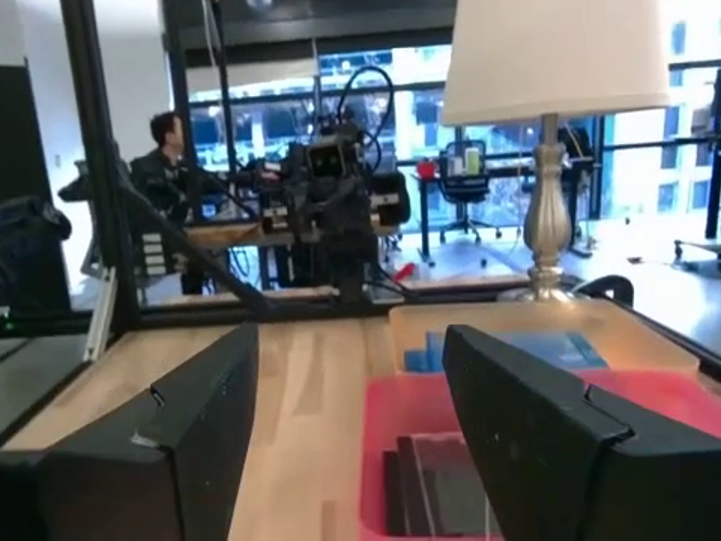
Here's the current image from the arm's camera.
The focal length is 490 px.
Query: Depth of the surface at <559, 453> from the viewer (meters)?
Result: 0.069
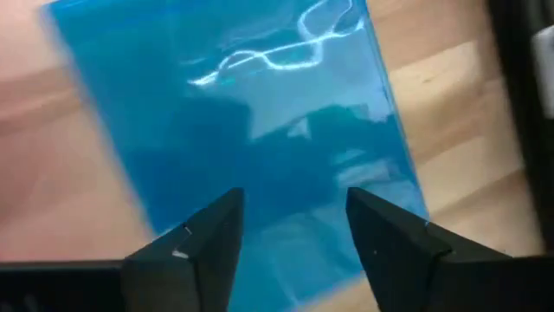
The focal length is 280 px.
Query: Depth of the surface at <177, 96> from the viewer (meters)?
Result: 0.143
